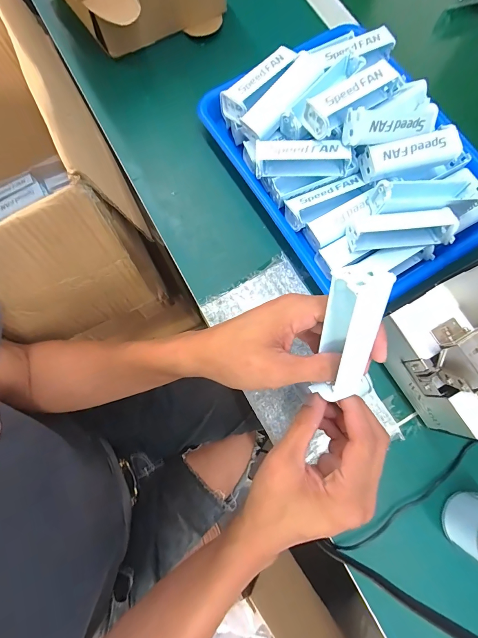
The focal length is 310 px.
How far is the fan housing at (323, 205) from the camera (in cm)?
36.1
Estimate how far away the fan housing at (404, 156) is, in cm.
34.3
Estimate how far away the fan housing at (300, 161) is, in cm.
34.3
